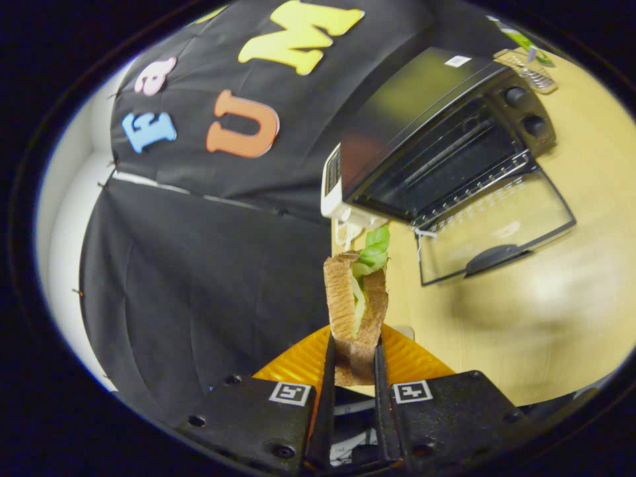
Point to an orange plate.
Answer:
(296,361)

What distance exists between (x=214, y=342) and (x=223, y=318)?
176mm

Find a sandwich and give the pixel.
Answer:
(357,312)

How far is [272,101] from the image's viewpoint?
577mm

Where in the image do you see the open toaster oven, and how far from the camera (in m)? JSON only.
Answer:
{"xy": [435, 139], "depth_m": 0.203}

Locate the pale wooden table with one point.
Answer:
[594, 218]

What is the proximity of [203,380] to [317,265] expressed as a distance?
3.450ft

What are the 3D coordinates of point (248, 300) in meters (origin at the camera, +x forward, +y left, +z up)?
(0.985, 0.347, -0.337)

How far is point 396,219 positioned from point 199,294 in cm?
98.7

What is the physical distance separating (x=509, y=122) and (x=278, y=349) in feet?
4.15

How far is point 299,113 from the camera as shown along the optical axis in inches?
24.10

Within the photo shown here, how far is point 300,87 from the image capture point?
1.710 feet

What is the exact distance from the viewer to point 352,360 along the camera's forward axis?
0.323 feet

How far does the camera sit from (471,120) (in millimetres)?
163

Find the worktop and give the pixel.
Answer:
[601, 265]

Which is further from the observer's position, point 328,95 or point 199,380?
point 199,380

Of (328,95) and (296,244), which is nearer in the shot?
(328,95)

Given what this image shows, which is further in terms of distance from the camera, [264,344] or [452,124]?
[264,344]

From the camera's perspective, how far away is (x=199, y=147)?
2.482ft

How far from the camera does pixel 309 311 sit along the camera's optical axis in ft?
3.46

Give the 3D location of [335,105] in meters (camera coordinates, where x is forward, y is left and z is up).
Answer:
(0.566, -0.033, 0.484)

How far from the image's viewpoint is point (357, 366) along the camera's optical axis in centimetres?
9.7
